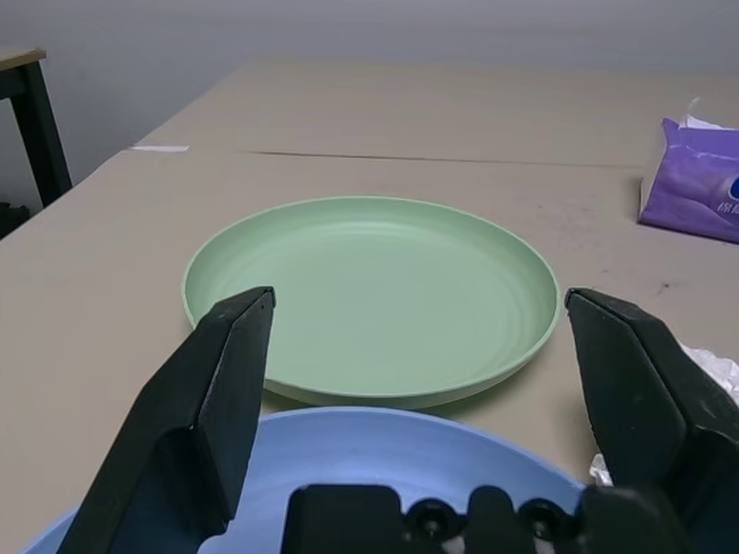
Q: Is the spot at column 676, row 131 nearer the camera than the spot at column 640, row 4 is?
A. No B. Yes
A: B
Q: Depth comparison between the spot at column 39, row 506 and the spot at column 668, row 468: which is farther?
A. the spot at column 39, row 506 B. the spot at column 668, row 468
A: A
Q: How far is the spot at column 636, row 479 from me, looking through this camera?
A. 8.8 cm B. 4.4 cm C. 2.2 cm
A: A
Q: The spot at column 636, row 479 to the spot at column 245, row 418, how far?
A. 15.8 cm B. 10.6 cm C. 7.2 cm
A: C
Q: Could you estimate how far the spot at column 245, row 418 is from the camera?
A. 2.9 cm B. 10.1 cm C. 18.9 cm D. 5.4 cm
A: B
